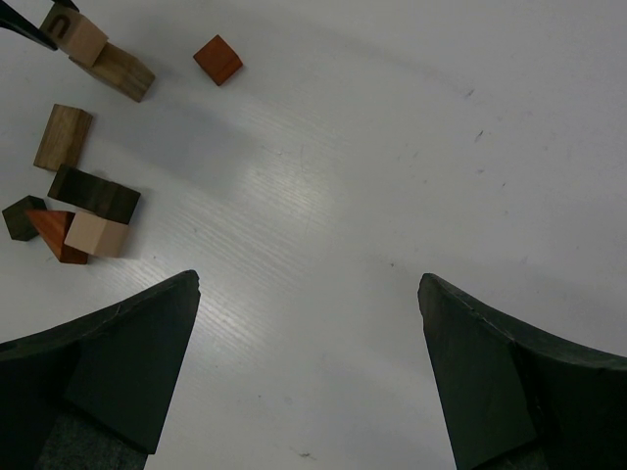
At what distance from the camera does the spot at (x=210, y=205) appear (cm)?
about 32 centimeters
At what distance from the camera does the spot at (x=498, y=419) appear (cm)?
about 8 centimeters
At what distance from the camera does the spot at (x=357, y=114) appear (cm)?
about 32 centimeters
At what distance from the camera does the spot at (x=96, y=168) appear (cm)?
about 34 centimeters
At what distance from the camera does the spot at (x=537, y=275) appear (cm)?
about 28 centimeters
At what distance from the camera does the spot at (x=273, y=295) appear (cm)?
about 31 centimeters
